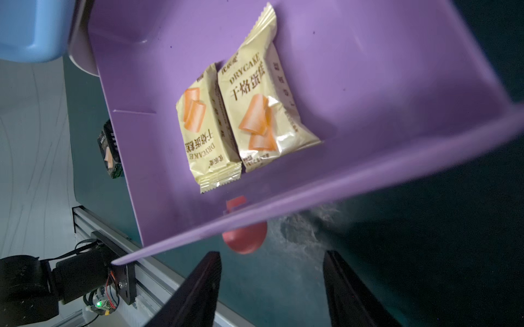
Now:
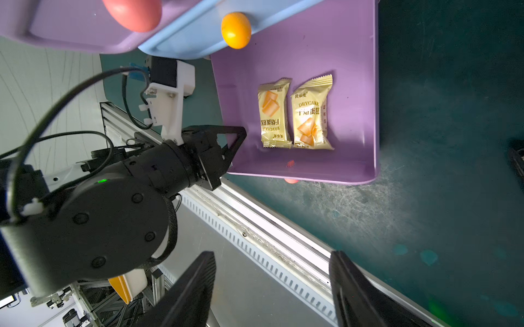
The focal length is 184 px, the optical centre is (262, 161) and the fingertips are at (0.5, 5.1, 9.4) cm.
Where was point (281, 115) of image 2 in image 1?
[211, 119]
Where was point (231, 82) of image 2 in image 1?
[143, 104]
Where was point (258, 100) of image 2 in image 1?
[177, 112]
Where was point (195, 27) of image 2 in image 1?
out of view
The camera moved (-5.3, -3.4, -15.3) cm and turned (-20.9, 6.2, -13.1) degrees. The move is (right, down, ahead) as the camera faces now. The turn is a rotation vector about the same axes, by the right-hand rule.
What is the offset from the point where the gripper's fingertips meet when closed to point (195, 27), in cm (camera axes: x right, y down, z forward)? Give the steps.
Match in image 1: out of view, so can't triangulate
Depth ≈ 14.2 cm
Right of the camera ≈ -5.2 cm
Down from the camera ≈ -9.7 cm
Offset = (right, down, depth) - fingertips = (-5.2, -9.7, 14.2) - (0.5, 5.1, 9.4) = (-5.7, -14.8, 4.8) cm
If I closed now, would that point be between the fingertips? no
